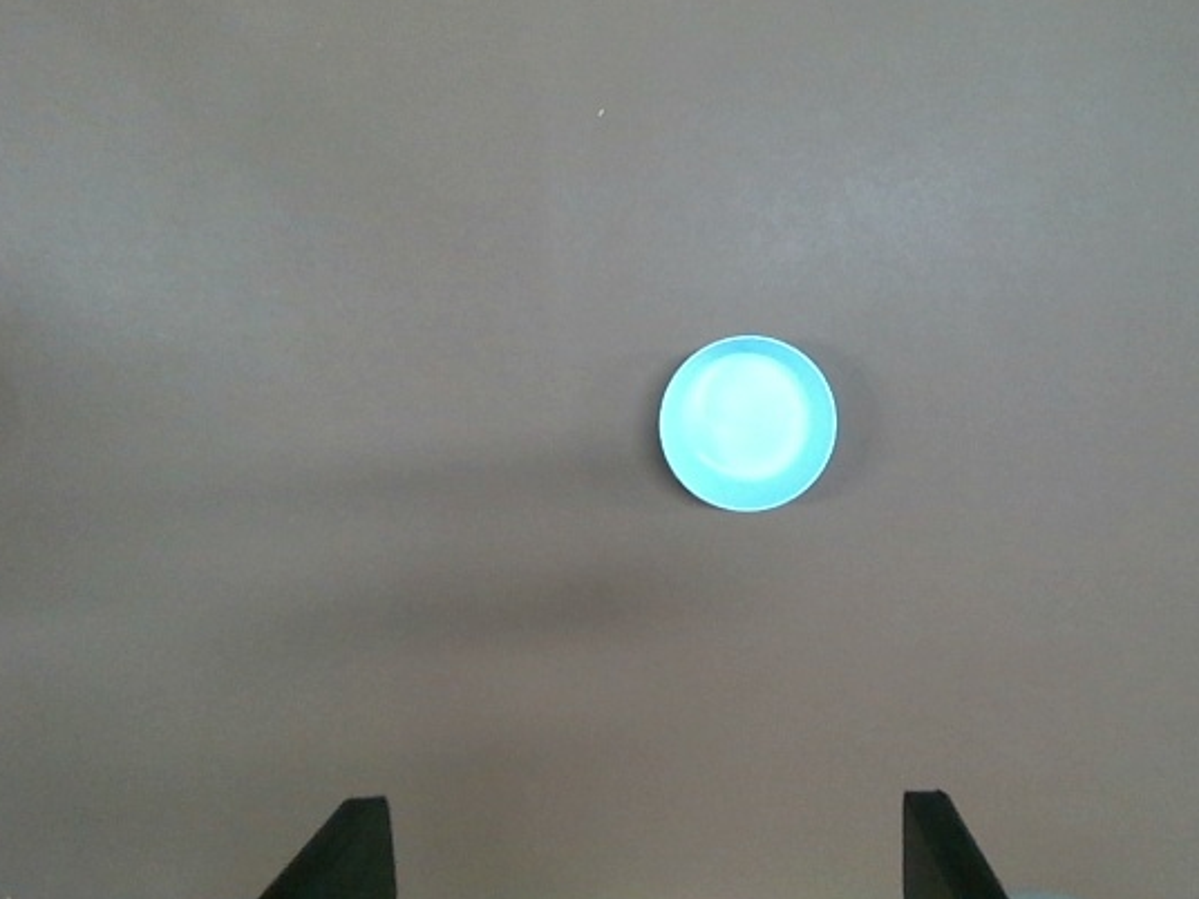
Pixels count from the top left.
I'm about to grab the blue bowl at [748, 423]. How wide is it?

~12.4 centimetres

